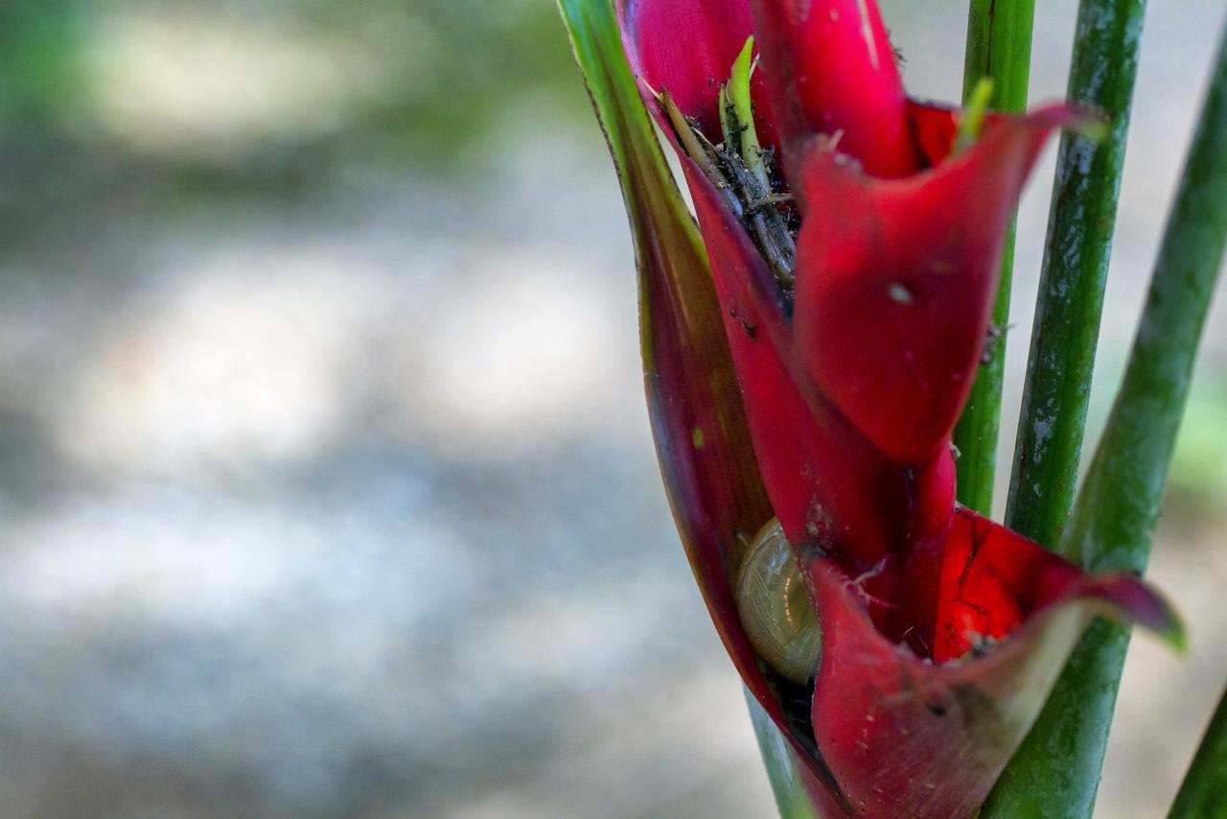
What depth would a depth sensor at the camera report for the snail shell at <778, 607>? Give it in millimeters. Roughly is fine. Answer: 277
How far away from the viewer does the surface at <983, 62> sit? Give it in millimeters. Roughly is fine. Answer: 278
In the actual world, the surface at <1005, 170> is how far from the snail shell at <778, 607>? Give it in millimeters. Roughly is fine. Answer: 96
Is the surface at <1005, 170> set back farther from the camera than the surface at <769, 414>? Answer: nope
What is the depth value of the surface at <840, 314>? Give it in millimeters. Roughly is fine. Answer: 220
The surface at <840, 314> from the surface at <769, 414>, distance? Give it in millimeters. Roughly is fine. Answer: 34
